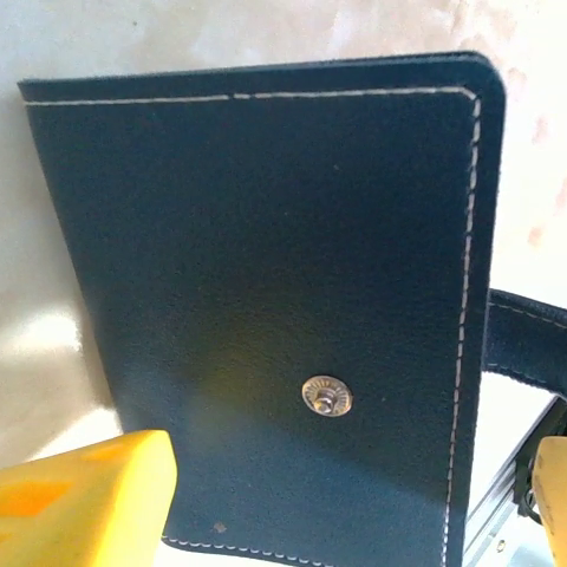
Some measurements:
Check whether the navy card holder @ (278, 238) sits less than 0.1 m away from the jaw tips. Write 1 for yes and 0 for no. 1
